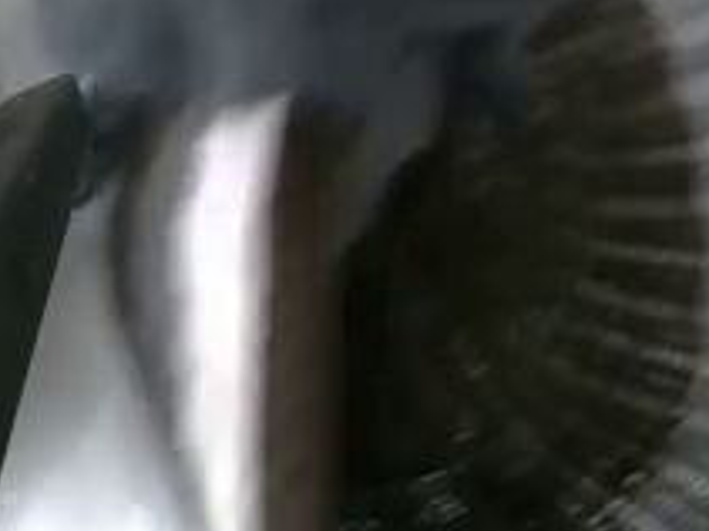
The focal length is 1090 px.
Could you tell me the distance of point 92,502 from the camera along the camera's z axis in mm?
676

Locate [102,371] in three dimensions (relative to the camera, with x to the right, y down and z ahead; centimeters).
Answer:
(-15.0, 6.1, 67.2)

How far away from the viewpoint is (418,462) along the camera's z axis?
0.677 metres

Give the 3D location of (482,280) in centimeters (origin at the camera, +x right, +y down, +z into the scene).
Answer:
(8.1, 0.8, 68.9)

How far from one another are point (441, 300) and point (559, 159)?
0.117 metres

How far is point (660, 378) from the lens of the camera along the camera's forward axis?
609 mm

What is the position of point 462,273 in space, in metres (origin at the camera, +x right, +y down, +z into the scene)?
(0.068, 0.003, 0.691)

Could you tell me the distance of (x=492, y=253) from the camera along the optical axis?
687 millimetres

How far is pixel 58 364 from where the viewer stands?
65.8cm

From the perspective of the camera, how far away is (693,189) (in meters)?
0.580

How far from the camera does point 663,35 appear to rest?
567 millimetres

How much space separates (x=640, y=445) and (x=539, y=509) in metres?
0.070

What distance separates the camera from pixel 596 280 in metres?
0.655

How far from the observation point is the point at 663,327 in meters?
0.613

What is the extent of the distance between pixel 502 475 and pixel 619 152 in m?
0.203
